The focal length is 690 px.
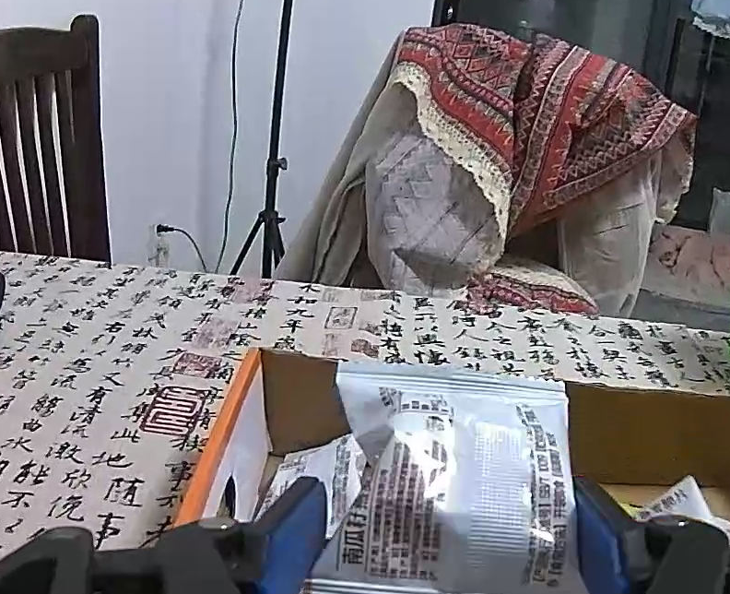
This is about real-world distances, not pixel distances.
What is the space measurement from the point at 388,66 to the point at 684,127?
0.53m

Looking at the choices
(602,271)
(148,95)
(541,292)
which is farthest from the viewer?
(148,95)

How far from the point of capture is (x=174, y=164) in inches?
64.20

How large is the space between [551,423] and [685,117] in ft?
3.58

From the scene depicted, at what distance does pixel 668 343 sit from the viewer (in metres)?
0.59

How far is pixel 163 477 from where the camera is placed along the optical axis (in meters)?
0.37

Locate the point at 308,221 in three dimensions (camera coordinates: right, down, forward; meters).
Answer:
(-0.109, -0.142, 1.305)

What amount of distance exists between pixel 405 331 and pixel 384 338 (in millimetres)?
23

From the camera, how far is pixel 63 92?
98.0cm

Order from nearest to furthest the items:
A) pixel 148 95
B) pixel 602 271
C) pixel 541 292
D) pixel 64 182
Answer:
pixel 64 182, pixel 541 292, pixel 602 271, pixel 148 95

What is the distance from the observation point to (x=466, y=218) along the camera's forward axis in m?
1.04

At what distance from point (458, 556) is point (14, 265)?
62.3cm

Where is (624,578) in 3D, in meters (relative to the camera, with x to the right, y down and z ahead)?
(0.039, 0.043, 0.093)

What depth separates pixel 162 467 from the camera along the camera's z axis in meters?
0.38

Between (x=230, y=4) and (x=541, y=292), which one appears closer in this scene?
(x=541, y=292)

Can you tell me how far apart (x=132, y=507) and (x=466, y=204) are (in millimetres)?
798

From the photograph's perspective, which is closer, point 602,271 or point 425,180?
point 425,180

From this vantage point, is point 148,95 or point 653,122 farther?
point 148,95

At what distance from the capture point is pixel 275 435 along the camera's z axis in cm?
39.1

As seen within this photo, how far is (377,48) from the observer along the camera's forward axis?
5.628ft

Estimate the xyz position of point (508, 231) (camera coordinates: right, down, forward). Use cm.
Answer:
(22.5, -10.5, 107.4)

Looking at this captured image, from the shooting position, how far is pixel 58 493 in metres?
0.34

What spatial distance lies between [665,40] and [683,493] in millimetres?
1838
